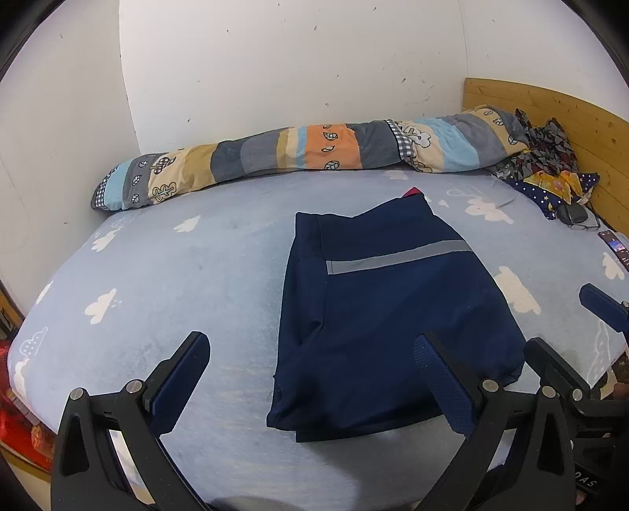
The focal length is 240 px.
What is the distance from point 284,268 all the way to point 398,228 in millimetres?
178

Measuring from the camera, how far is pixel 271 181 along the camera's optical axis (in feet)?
2.287

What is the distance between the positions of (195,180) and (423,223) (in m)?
0.714

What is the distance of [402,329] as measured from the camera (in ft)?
0.702

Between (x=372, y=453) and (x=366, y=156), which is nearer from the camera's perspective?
(x=372, y=453)

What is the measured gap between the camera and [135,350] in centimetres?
25.5

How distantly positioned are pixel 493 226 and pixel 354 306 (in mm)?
386

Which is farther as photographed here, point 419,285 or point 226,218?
point 226,218

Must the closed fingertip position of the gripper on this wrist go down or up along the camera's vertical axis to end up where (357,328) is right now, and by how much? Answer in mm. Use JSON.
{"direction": "down", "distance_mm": 25}

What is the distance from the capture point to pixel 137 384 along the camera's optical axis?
2.38 inches

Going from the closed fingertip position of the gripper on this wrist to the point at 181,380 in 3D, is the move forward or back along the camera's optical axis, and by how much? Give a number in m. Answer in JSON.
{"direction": "back", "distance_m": 0.055}

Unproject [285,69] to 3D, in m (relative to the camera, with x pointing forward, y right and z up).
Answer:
(0.880, -0.131, 0.922)

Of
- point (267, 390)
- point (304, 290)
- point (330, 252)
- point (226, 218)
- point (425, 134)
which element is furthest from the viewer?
point (425, 134)

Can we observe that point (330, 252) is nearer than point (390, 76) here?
Yes

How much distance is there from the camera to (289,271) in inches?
11.36

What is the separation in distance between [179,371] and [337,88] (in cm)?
127.7

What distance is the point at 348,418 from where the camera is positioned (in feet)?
0.525

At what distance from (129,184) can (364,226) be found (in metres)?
0.867

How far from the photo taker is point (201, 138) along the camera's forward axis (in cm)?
105.4

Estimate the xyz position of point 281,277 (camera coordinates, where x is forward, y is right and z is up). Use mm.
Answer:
(350, -46, -19)

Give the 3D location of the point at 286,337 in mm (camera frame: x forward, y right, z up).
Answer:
(238, -28, -74)

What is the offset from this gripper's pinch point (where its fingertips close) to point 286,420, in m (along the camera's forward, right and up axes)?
(0.032, -0.021, -0.089)

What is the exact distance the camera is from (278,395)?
18.2 centimetres

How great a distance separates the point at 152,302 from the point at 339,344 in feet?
1.024

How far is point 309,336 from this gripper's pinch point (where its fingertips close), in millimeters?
90

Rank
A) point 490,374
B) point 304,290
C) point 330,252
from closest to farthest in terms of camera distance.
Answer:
1. point 490,374
2. point 304,290
3. point 330,252

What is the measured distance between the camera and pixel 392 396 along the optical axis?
0.168 metres
